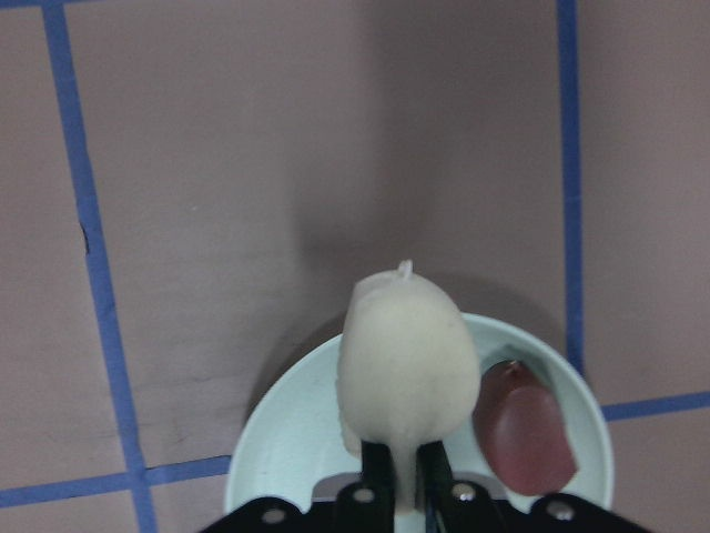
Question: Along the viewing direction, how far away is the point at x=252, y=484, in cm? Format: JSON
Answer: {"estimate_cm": 26.2}

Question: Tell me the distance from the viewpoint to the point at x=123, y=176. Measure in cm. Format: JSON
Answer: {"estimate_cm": 24.5}

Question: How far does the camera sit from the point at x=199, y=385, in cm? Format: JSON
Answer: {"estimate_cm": 26.5}

